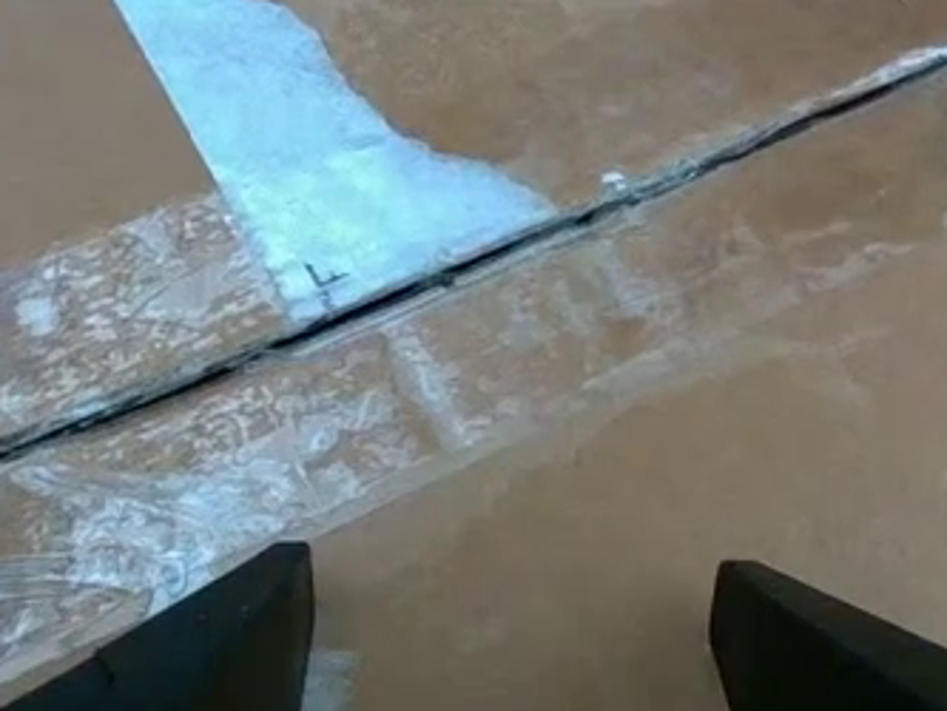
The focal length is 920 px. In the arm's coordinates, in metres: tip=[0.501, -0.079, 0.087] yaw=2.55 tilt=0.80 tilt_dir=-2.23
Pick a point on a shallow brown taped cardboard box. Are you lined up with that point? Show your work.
Shallow brown taped cardboard box: pixel (908, 368)
Where the gripper would land, going straight down: (501, 624)
Offset right in the image: about 0.064 m
Offset up in the image: about 0.041 m
Image right, in the arm's axes = (cos(yaw), sin(yaw)) = (cos(2.55), sin(2.55)) = (-0.830, 0.558)
Image up, in the arm's axes = (-sin(yaw), cos(yaw)) = (-0.558, -0.830)
Move = offset right * image right + offset up * image up = 0.064 * (-0.830, 0.558) + 0.041 * (-0.558, -0.830) = (-0.076, 0.002) m
New position = tip + move = (0.501, -0.079) + (-0.076, 0.002) = (0.425, -0.077) m
Length of the move = sqrt((-0.076)^2 + 0.002^2) = 0.076 m
Lined up (within 0.02 m)? 0.076 >= 0.02, so no
